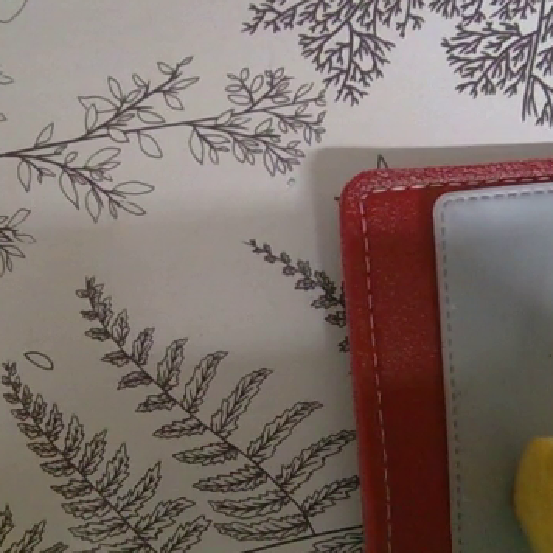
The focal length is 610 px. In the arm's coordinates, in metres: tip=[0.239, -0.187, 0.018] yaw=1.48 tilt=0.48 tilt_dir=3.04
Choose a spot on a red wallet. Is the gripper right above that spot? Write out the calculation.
Red wallet: at (389, 232)
Spot straight below the gripper: (244, 456)
Offset right in the picture ≈ 0.023 m
Offset up in the picture ≈ 0.036 m
Picture right, in the arm's axes = (cos(yaw), sin(yaw)) = (cos(1.48), sin(1.48)) = (0.091, 0.996)
Picture up, in the arm's axes = (-sin(yaw), cos(yaw)) = (-0.996, 0.091)
Move = offset right × picture right + offset up × picture up = 0.023 × (0.091, 0.996) + 0.036 × (-0.996, 0.091) = (-0.034, 0.026) m
New position = tip + move = (0.239, -0.187) + (-0.034, 0.026) = (0.205, -0.161) m
Length of the move = √((-0.034)² + 0.026²) = 0.043 m
Lined up (within 0.02 m)? 0.043 ≥ 0.02, so no
